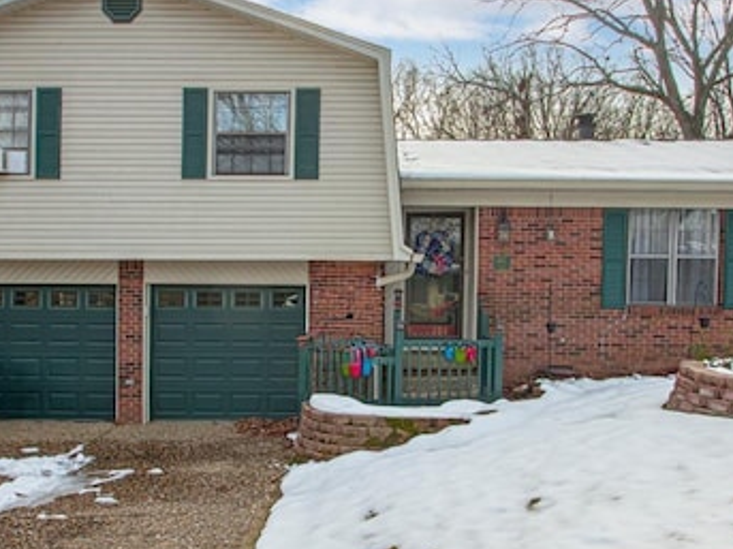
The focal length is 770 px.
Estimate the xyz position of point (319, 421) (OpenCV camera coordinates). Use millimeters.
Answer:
(-528, 1653, 8560)

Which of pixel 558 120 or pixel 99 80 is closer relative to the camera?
pixel 99 80

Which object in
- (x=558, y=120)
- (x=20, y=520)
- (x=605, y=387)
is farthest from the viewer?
(x=558, y=120)

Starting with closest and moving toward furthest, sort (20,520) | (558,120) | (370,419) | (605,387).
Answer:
1. (20,520)
2. (370,419)
3. (605,387)
4. (558,120)

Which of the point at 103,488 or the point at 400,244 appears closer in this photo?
the point at 103,488

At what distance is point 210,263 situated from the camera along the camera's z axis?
36.6 feet

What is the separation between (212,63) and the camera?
10969 millimetres

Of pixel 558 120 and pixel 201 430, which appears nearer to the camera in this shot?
pixel 201 430

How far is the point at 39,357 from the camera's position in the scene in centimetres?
1127

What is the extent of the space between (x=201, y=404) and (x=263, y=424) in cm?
112

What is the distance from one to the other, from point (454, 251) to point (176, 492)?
21.3 feet

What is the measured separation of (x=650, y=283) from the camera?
11469mm

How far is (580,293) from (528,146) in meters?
4.17

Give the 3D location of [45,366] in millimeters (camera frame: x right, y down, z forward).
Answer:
(-4725, 1362, 11259)

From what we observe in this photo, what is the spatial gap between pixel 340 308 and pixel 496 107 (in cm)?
1688

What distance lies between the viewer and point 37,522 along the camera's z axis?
254 inches

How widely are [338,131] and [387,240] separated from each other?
1.68m

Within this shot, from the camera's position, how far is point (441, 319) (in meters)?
12.4

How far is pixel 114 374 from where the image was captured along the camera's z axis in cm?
1117

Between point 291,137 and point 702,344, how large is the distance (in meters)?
6.55

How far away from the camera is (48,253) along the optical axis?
424 inches

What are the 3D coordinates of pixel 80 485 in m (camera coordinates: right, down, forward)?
(-2.91, 2.15, 7.71)

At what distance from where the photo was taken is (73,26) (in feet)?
36.2
